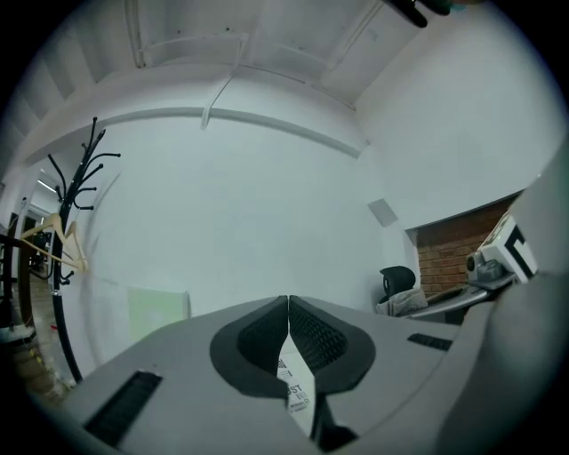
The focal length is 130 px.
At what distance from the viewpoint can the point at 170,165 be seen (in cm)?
57.3

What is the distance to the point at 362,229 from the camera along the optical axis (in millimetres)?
928

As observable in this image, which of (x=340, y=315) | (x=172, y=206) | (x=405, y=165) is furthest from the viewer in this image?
(x=405, y=165)

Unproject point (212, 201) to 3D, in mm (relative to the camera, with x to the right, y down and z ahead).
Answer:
(-371, -135, 621)

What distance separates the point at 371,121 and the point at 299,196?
1.309 metres

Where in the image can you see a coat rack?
(78, 179)

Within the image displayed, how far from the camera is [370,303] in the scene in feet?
2.651

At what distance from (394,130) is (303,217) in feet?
3.945

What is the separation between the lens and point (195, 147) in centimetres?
64.2

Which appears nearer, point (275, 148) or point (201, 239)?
point (201, 239)

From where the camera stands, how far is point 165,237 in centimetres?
50.5

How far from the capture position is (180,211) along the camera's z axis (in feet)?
1.818

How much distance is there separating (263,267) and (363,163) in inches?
48.61

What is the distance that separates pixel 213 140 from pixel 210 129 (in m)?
0.119

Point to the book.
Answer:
(293, 392)

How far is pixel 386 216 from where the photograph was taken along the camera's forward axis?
94.2 cm

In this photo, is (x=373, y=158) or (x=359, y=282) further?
(x=373, y=158)

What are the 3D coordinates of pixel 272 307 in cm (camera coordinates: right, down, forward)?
(-1.0, 5.6, 8.7)

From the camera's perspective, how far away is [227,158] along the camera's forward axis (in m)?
0.698
